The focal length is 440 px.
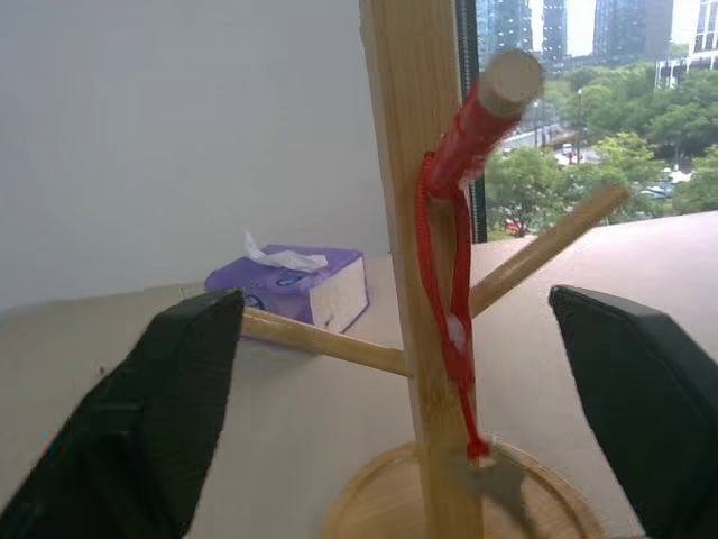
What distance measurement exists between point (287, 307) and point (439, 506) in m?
0.227

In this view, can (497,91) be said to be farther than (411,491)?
No

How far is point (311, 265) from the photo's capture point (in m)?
0.390

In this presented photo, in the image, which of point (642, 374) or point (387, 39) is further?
point (387, 39)

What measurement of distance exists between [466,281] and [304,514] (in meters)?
0.175

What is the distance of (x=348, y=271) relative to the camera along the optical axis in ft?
1.341

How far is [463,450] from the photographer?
166 millimetres

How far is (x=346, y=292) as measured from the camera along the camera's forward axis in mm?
406

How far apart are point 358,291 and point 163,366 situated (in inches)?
14.10

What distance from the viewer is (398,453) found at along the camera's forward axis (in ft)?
0.796

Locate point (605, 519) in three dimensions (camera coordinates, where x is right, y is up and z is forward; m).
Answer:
(0.115, -0.117, 0.205)

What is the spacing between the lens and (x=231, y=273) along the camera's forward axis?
1.367ft

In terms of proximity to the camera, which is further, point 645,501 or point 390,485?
point 390,485

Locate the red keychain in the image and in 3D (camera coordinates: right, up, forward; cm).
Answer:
[449, 258], at (2.7, 0.3, 13.1)

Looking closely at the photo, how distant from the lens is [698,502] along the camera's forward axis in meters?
0.063

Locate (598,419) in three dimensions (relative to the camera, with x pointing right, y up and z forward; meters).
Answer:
(0.046, -0.029, 0.084)

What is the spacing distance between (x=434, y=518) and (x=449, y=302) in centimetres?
10.3

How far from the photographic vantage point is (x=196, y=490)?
0.073 meters
